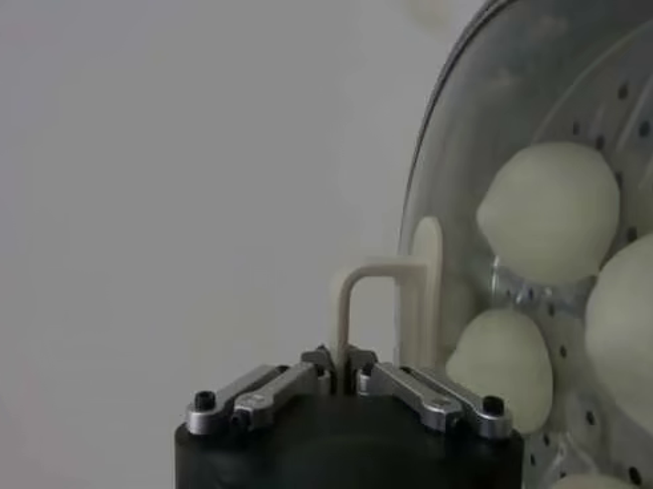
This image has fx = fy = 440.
What's the range from the camera to pixel (353, 108)?
Around 48.2 cm.

What's the depth of the baozi @ (504, 362) in this frame?
Around 24.0 cm.

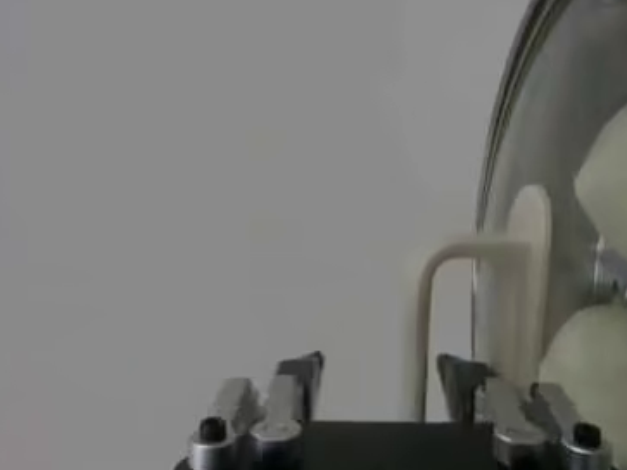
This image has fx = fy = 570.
What's the range from the camera to pixel (69, 315)?
Around 48.8 cm.

What's the depth of pixel (142, 344) in this frame?
Around 48.9 cm.

